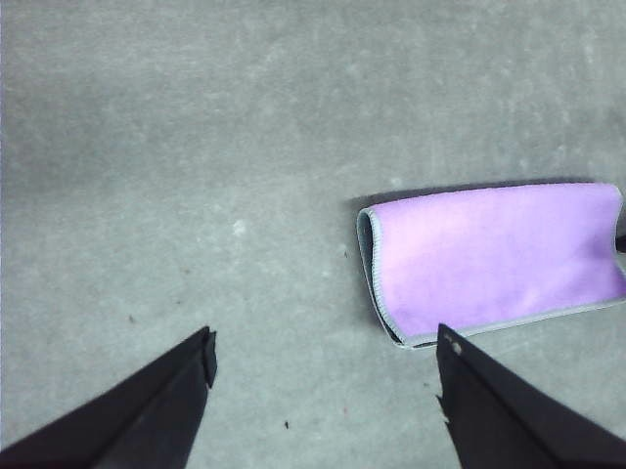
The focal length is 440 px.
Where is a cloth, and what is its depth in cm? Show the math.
Pixel: (479, 259)
Opposite edges: (484, 189), (510, 324)
Size in pixels = √((510 − 484)² + (324 − 189)²) = 137 px
Physical size ≈ 11.4 cm
Distance = focal length × physical size / size in pixels = 440 × 11.4 / 137 = 36.6 cm
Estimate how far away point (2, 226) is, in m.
0.251
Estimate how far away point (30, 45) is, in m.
0.259
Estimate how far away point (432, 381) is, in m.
0.349
